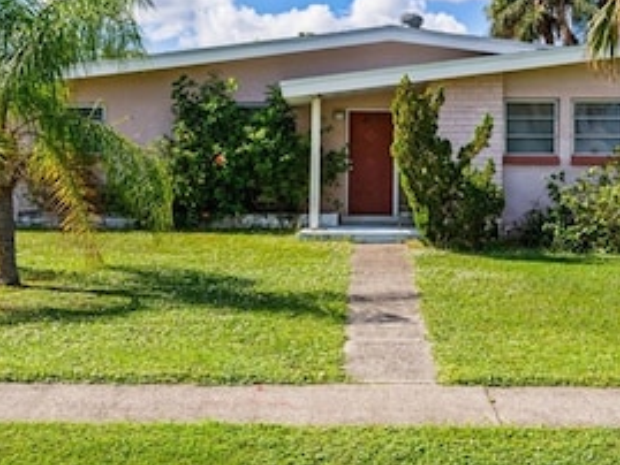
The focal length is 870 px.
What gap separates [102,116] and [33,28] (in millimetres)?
8145

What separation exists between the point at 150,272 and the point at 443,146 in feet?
16.7

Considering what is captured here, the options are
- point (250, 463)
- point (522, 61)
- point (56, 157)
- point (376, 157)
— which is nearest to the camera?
point (250, 463)

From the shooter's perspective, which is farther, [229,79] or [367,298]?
[229,79]

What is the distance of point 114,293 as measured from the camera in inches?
403

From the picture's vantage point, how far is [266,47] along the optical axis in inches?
683

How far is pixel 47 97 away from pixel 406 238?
23.9ft

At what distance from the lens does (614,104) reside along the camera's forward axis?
15414 millimetres

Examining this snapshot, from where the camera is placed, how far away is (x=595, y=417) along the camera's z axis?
5511mm

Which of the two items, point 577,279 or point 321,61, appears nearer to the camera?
point 577,279

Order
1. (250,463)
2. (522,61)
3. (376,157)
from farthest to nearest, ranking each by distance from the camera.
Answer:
(376,157)
(522,61)
(250,463)

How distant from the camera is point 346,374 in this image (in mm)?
6660

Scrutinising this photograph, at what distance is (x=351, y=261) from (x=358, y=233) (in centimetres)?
255

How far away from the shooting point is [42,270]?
39.7 feet

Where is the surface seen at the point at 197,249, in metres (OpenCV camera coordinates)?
(-1.78, 0.26, 14.02)

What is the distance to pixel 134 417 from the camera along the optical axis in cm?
559

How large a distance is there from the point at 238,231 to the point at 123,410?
11001 mm

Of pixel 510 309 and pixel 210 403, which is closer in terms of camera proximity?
pixel 210 403

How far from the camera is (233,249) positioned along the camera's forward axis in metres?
14.0

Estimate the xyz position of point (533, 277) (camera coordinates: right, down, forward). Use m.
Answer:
(2.92, 0.58, 11.21)

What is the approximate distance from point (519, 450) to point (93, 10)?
24.8ft

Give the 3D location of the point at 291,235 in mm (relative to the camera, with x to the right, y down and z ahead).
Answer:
(-320, 48, 15922)

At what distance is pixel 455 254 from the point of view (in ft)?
44.4
